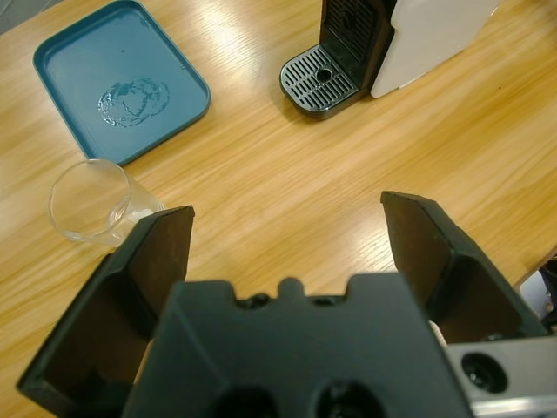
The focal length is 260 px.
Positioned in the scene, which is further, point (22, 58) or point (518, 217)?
point (22, 58)

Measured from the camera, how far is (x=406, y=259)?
10.1 centimetres

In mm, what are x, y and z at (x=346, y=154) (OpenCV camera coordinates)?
(78, -88, 320)

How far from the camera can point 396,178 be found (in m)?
0.31

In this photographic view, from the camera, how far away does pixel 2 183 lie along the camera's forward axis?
12.11 inches

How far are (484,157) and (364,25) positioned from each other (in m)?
0.22

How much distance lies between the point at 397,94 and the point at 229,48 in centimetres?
23.7

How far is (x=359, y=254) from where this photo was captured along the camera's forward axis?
0.958 ft

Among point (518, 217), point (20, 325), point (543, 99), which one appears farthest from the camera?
point (543, 99)

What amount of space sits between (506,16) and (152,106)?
1.769ft

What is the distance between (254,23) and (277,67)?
0.08 meters

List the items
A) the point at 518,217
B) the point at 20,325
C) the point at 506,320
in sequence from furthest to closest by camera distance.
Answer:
the point at 518,217
the point at 20,325
the point at 506,320

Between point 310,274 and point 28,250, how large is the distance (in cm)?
32.3

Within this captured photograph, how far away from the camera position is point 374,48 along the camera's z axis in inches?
10.10

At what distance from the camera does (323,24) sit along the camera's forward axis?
299 millimetres

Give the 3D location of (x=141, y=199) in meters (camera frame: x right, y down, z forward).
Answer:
(-0.136, -0.025, 0.245)

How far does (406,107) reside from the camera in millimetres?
337

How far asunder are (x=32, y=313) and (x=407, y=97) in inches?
20.25

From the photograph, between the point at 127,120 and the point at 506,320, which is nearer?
the point at 506,320

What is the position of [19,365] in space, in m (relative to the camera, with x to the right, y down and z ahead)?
(-0.280, 0.147, 0.260)

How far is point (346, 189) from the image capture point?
310 millimetres

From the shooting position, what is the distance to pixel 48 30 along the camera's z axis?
1.192ft

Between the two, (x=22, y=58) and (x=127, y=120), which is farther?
(x=22, y=58)
